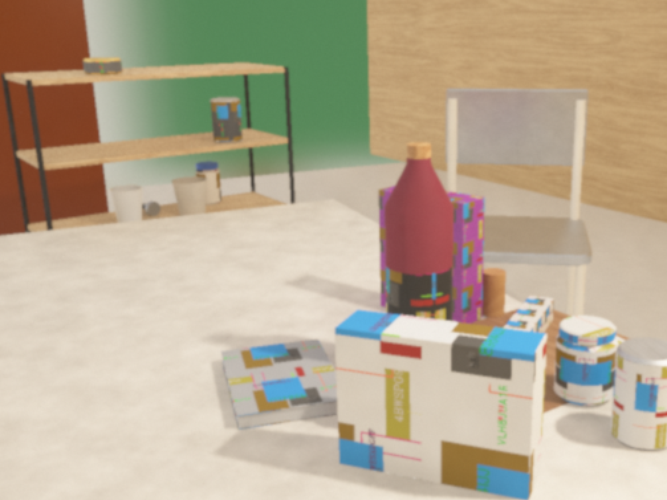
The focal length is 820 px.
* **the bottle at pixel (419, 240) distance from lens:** 100 centimeters
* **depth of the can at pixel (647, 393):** 86 centimeters
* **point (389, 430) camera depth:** 85 centimeters
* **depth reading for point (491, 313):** 128 centimeters
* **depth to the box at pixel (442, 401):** 81 centimeters
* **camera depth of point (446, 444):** 82 centimeters
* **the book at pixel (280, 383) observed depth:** 105 centimeters
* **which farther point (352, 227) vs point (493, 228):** point (493, 228)
